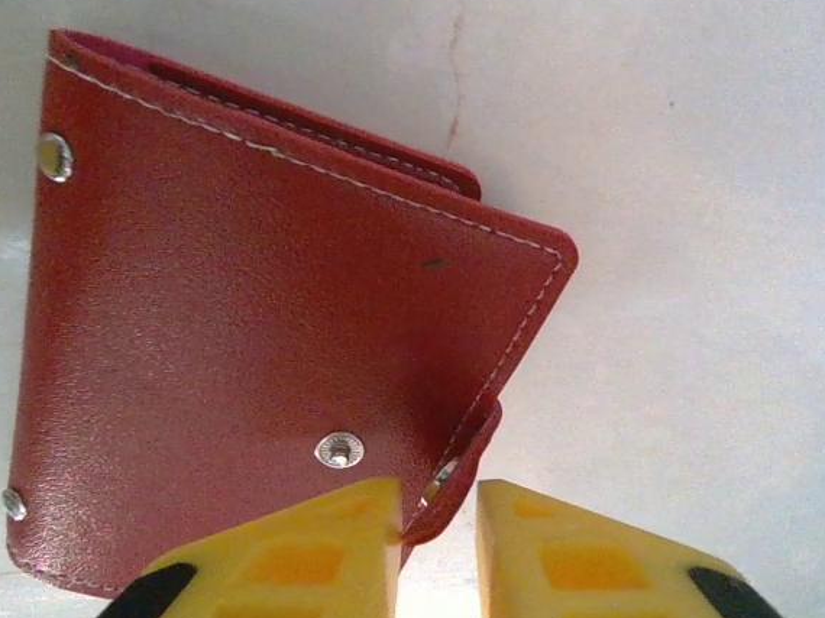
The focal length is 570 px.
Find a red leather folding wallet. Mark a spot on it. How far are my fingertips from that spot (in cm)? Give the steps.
Where the fingertips would meet: at (441, 505), depth ≈ 9.4 cm
Red leather folding wallet: at (267, 280), depth ≈ 8.8 cm
Forward = object depth − fingertip depth = 8.8 − 9.4 = -0.6 cm
Right of the fingertips ≈ -2.7 cm
Down from the fingertips ≈ -3.7 cm
Total distance = √(forward² + right² + down²) = √((-0.6)² + (-2.7)² + (-3.7)²) = 4.6 cm
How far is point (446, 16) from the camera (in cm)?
9.1
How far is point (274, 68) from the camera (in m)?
0.091
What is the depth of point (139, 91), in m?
0.076
